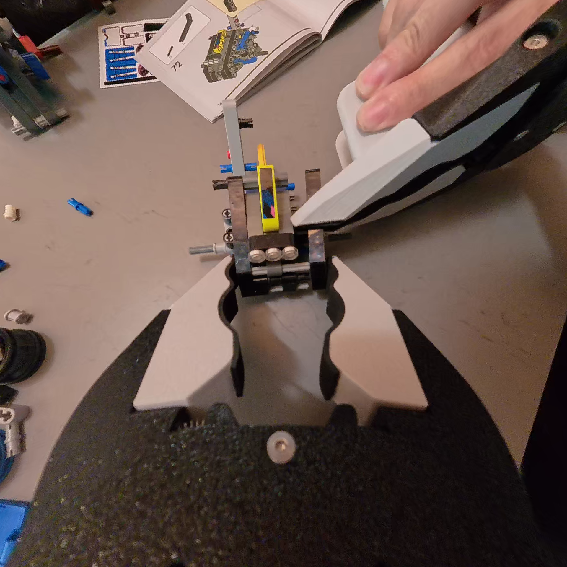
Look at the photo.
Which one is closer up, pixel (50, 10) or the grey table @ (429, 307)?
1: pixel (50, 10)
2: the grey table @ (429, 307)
2

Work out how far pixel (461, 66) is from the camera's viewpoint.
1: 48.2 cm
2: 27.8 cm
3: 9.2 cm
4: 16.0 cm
3

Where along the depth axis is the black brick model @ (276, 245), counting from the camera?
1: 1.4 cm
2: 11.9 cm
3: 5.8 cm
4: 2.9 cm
2

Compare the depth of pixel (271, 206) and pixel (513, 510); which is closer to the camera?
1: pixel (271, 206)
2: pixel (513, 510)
2

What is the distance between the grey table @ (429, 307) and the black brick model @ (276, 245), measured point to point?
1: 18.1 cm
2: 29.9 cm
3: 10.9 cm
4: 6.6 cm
3

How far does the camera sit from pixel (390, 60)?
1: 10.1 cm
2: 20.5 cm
1

